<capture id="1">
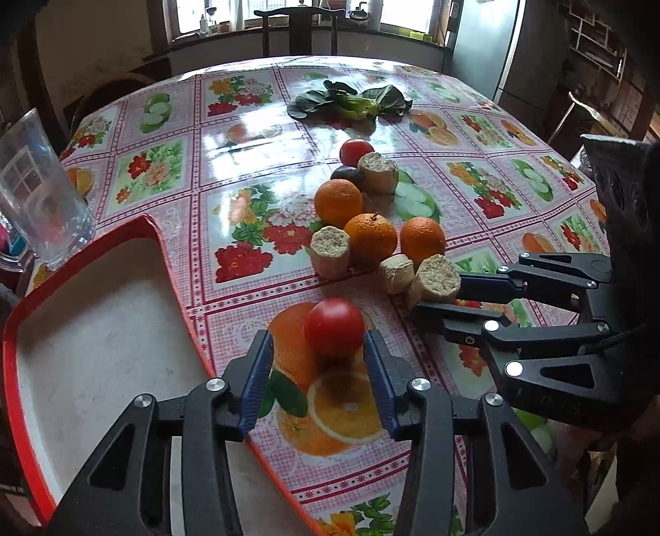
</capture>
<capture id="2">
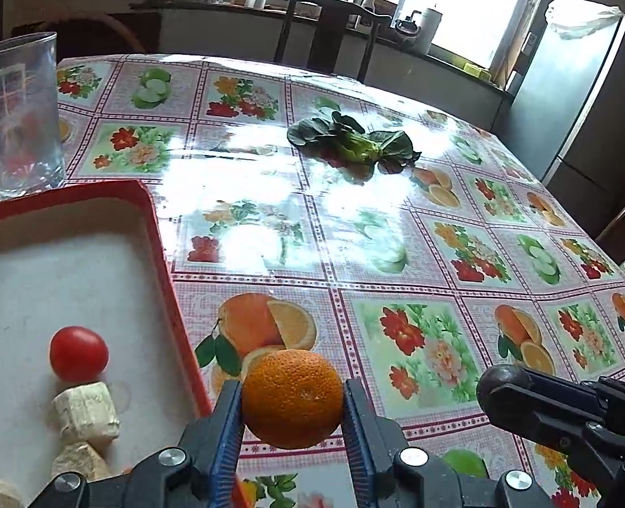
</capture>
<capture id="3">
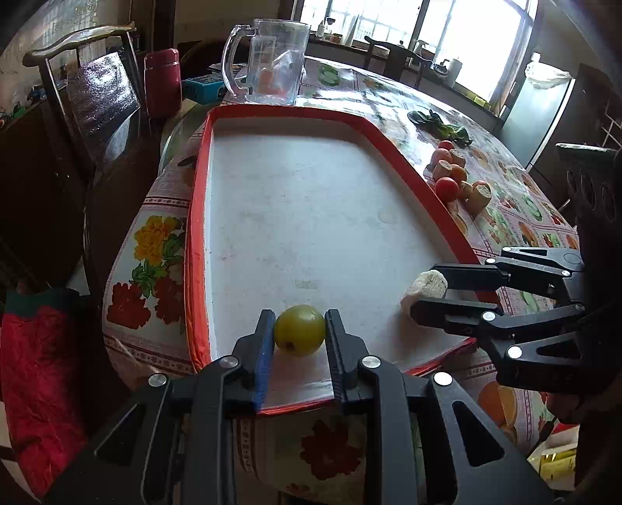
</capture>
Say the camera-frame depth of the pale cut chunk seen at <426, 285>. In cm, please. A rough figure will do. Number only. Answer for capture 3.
14

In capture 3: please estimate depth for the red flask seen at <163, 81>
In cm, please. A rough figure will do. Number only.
28

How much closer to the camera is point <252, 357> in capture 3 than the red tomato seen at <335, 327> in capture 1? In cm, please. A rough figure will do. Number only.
4

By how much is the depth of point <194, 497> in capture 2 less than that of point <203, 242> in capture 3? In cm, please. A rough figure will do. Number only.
8

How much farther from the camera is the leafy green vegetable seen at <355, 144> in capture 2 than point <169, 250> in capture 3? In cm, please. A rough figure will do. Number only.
27

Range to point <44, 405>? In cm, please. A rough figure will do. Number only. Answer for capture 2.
14

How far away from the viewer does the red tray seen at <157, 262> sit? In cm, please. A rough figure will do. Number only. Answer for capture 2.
22

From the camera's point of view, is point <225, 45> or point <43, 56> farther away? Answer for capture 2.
point <225, 45>

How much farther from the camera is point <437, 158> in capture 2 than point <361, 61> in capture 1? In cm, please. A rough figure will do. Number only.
15

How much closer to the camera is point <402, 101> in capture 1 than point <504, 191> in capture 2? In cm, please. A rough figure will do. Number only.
22

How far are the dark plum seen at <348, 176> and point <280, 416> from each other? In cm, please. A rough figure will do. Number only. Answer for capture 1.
17

